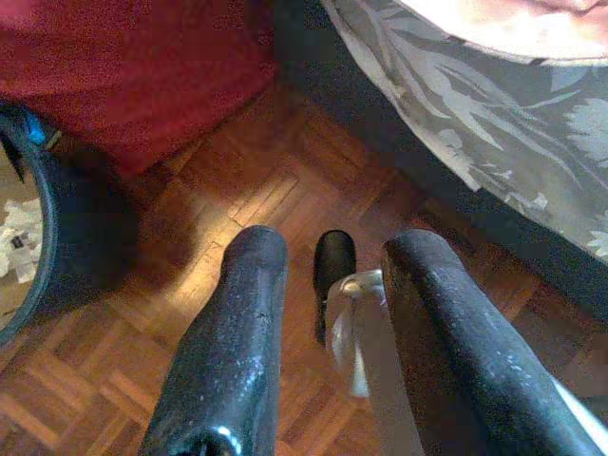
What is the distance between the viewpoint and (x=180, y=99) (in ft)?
1.738

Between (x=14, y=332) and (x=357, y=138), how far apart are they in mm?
535

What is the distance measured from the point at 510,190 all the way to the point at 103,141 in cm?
52.3

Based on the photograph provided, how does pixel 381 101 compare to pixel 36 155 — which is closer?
pixel 36 155

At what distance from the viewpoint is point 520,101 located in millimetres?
317

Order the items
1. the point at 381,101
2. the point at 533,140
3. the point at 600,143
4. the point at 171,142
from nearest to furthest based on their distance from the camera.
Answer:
1. the point at 600,143
2. the point at 533,140
3. the point at 381,101
4. the point at 171,142

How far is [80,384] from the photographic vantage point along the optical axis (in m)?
0.651

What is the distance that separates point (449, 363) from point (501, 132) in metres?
0.364

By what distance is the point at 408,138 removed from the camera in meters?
0.496

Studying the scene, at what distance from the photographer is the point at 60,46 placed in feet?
1.180

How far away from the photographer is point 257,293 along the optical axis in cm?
7.0

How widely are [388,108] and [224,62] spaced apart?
0.234 metres

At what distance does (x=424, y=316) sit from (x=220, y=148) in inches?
24.92

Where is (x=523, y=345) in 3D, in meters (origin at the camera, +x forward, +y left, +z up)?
(0.061, -0.035, -0.019)

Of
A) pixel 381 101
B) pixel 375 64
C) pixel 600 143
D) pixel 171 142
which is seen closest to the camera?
pixel 600 143

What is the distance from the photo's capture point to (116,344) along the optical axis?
65.3 centimetres

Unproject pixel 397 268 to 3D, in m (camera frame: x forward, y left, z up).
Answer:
(0.092, -0.022, -0.010)

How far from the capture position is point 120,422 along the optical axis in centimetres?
64.9

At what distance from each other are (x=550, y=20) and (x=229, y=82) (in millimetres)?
429

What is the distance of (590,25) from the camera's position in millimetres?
241

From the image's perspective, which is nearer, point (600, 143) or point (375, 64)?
point (600, 143)

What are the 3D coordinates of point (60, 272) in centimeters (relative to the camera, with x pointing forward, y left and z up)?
(40.1, 25.6, -4.8)

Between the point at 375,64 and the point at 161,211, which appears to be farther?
the point at 161,211
